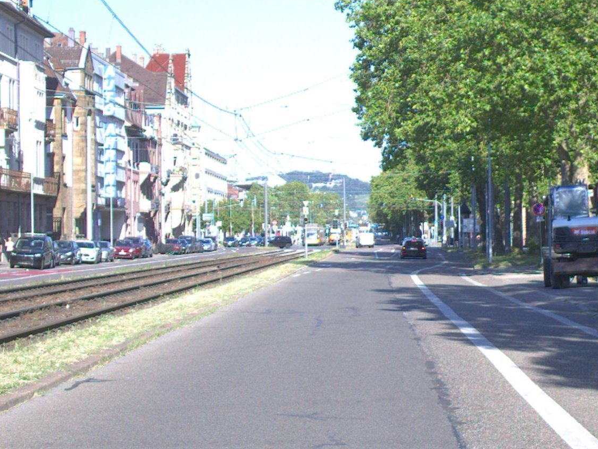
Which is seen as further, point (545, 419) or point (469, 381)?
point (469, 381)

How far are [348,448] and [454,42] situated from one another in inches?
1927

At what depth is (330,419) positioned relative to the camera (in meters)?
15.0

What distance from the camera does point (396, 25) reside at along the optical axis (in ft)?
226

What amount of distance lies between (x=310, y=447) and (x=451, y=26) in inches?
1958

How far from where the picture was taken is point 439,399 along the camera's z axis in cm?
1691

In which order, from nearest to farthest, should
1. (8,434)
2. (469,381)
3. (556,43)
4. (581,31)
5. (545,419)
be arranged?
(8,434) → (545,419) → (469,381) → (556,43) → (581,31)

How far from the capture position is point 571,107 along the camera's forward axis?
234 ft

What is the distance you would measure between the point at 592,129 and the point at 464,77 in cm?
472

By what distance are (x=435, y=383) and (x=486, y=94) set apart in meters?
43.9

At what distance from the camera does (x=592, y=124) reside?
63.2m

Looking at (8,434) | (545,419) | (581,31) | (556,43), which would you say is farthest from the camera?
(581,31)

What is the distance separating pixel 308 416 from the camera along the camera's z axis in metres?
15.4

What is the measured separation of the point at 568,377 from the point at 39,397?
21.0 ft

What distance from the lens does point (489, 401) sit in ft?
54.7

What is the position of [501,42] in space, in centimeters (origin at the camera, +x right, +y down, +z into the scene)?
(688, -615, 6213)

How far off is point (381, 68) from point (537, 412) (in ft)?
182

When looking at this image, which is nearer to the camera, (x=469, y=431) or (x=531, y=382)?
(x=469, y=431)

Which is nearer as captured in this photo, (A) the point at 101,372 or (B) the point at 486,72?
(A) the point at 101,372

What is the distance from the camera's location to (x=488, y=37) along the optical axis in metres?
62.0

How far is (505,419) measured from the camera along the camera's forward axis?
49.5ft

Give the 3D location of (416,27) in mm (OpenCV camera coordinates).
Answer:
(4276, -7133, 66576)

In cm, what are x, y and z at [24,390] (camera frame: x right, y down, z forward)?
(-244, 146, 1635)
